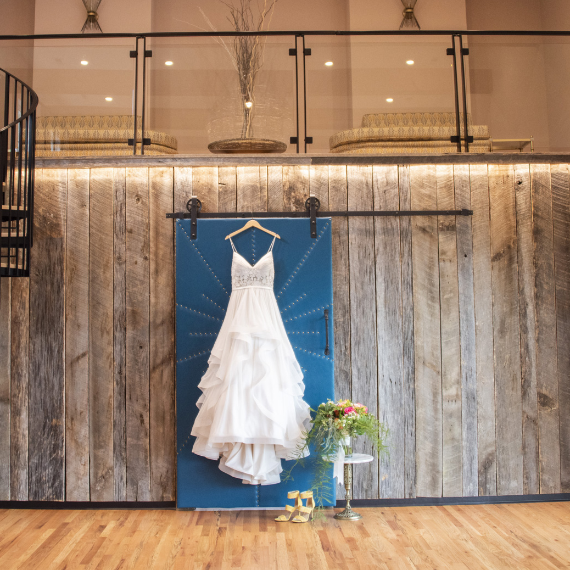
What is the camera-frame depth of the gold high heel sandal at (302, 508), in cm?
448.0
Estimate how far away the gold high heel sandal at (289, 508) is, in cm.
445.7
